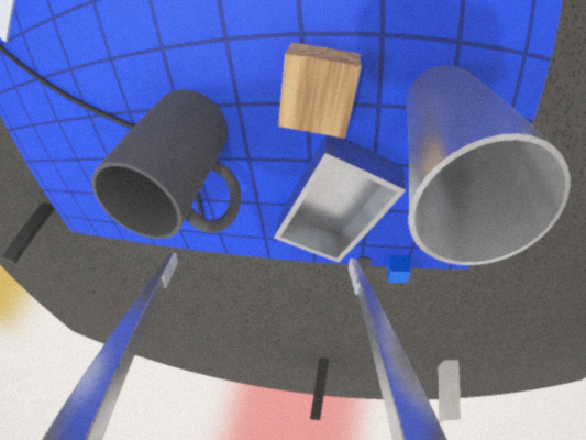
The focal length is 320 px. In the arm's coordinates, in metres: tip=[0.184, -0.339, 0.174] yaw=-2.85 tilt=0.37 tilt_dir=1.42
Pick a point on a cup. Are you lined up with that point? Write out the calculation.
Cup: pixel (485, 180)
Where the gripper would land: (295, 137)
Offset right in the picture ≈ 0.138 m
Offset up in the picture ≈ 0.026 m, ignoring height (the point only appears below the landing spot because of the viewpoint)
Picture right, in the arm's axes = (cos(yaw), sin(yaw)) = (cos(-2.85), sin(-2.85)) = (-0.958, -0.287)
Picture up, in the arm's axes = (-sin(yaw), cos(yaw)) = (0.287, -0.958)
Move = offset right × picture right + offset up × picture up = 0.138 × (-0.958, -0.287) + 0.026 × (0.287, -0.958) = (-0.125, -0.065) m
Target = tip + move = (0.184, -0.339) + (-0.125, -0.065) = (0.059, -0.404) m
Length of the move = √((-0.125)² + (-0.065)²) = 0.141 m
Lined up (within 0.02 m)? 0.141 ≥ 0.02, so no
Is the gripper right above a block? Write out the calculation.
Block: pixel (318, 89)
Where the gripper would land: (295, 137)
Offset right in the picture ≈ 0.017 m
Offset up in the picture ≈ 0.059 m
Picture right, in the arm's axes = (cos(yaw), sin(yaw)) = (cos(-2.85), sin(-2.85)) = (-0.958, -0.287)
Picture up, in the arm's axes = (-sin(yaw), cos(yaw)) = (0.287, -0.958)
Move = offset right × picture right + offset up × picture up = 0.017 × (-0.958, -0.287) + 0.059 × (0.287, -0.958) = (0.001, -0.061) m
Target = tip + move = (0.184, -0.339) + (0.001, -0.061) = (0.185, -0.400) m
Length of the move = √(0.001² + (-0.061)²) = 0.061 m
Lined up (within 0.02 m)? 0.061 ≥ 0.02, so no
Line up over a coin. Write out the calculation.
Coin: pixel (364, 261)
Where the gripper would land: (295, 137)
Offset right in the picture ≈ 0.088 m
Offset up in the picture ≈ -0.154 m
Picture right, in the arm's axes = (cos(yaw), sin(yaw)) = (cos(-2.85), sin(-2.85)) = (-0.958, -0.287)
Picture up, in the arm's axes = (-sin(yaw), cos(yaw)) = (0.287, -0.958)
Move = offset right × picture right + offset up × picture up = 0.088 × (-0.958, -0.287) + (-0.154) × (0.287, -0.958) = (-0.129, 0.122) m
Target = tip + move = (0.184, -0.339) + (-0.129, 0.122) = (0.055, -0.217) m
Length of the move = √((-0.129)² + 0.122²) = 0.178 m
Lined up before the move (within 0.02 m)? 0.178 ≥ 0.02, so no
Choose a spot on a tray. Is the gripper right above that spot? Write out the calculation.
Tray: pixel (339, 198)
Where the gripper would land: (295, 137)
Offset right in the picture ≈ 0.045 m
Offset up in the picture ≈ -0.060 m
Picture right, in the arm's axes = (cos(yaw), sin(yaw)) = (cos(-2.85), sin(-2.85)) = (-0.958, -0.287)
Picture up, in the arm's axes = (-sin(yaw), cos(yaw)) = (0.287, -0.958)
Move = offset right × picture right + offset up × picture up = 0.045 × (-0.958, -0.287) + (-0.060) × (0.287, -0.958) = (-0.060, 0.045) m
Target = tip + move = (0.184, -0.339) + (-0.060, 0.045) = (0.124, -0.294) m
Length of the move = √((-0.060)² + 0.045²) = 0.075 m
Lined up (within 0.02 m)? 0.075 ≥ 0.02, so no
